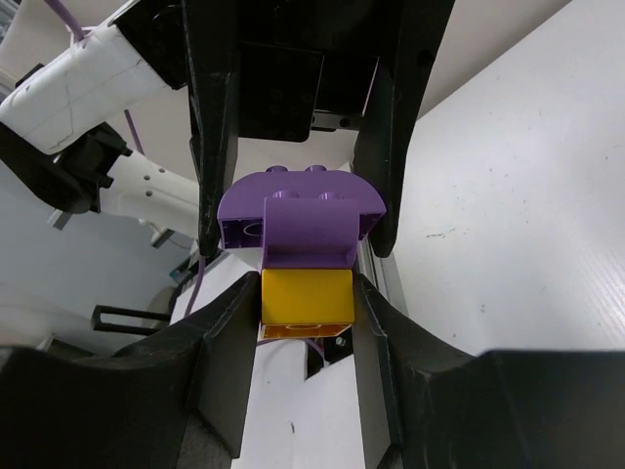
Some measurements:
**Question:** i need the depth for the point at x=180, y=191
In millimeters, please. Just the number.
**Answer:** 420

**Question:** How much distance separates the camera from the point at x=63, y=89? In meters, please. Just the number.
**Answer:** 0.304

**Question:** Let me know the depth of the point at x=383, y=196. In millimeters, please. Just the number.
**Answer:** 160

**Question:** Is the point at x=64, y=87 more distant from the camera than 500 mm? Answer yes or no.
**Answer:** no

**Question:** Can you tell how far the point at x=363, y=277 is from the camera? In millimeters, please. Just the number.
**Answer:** 134

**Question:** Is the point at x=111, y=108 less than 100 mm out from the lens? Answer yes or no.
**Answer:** no

